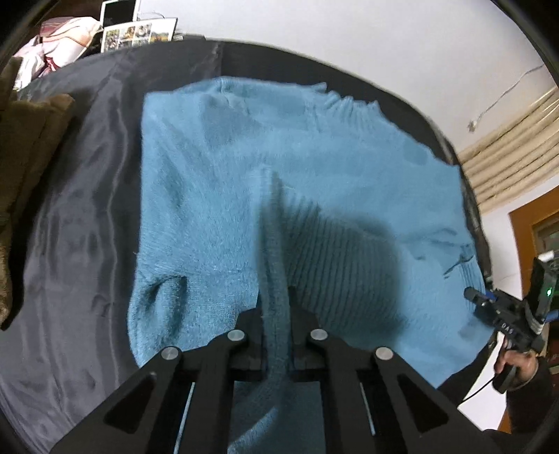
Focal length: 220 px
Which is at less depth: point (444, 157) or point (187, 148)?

Point (187, 148).

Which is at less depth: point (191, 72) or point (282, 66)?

Point (191, 72).

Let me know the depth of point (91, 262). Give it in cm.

12 cm.

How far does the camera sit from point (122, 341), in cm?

11 cm.

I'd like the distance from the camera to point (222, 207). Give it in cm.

12 cm.

